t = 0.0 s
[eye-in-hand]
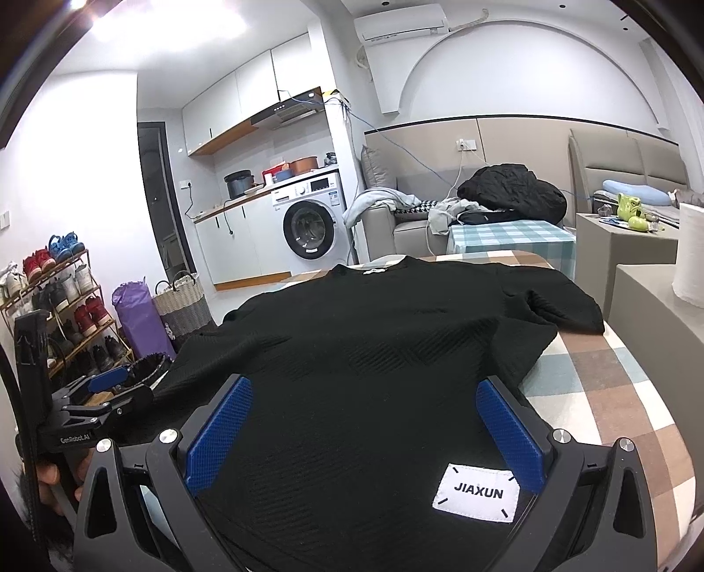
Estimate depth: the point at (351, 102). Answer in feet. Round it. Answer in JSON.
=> {"result_ft": 6}
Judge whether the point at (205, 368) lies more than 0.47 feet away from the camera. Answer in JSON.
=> {"result": true}
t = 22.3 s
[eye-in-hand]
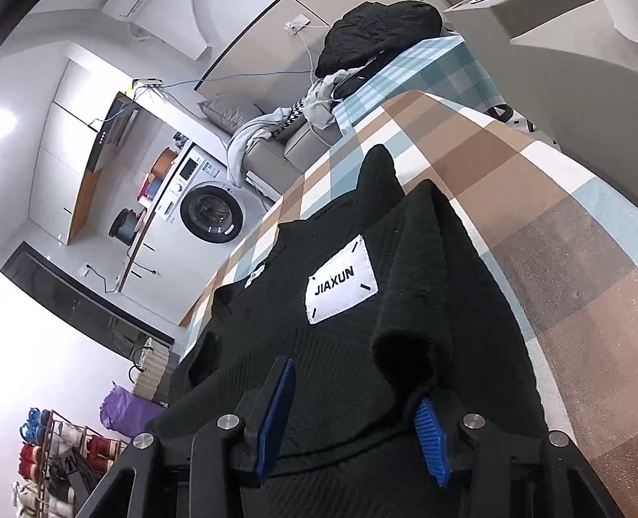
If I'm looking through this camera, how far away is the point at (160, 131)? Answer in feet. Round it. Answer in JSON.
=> {"result_ft": 8}
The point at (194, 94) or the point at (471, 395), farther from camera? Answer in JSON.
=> {"result": "point at (194, 94)"}
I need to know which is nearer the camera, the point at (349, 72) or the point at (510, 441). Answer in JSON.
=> {"result": "point at (510, 441)"}
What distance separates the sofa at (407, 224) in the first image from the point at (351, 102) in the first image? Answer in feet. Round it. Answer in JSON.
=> {"result_ft": 4}
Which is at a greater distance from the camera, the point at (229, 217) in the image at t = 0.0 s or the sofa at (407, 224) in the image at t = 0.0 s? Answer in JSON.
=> {"result": "point at (229, 217) in the image at t = 0.0 s"}
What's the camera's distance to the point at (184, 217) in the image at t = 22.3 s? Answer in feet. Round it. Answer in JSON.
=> {"result_ft": 7}
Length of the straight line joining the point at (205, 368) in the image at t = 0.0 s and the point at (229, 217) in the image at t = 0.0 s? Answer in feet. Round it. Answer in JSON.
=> {"result_ft": 10}
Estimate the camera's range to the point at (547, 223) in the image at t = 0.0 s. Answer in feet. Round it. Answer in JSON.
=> {"result_ft": 4}
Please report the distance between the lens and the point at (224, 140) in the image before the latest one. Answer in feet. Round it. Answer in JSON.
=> {"result_ft": 8}
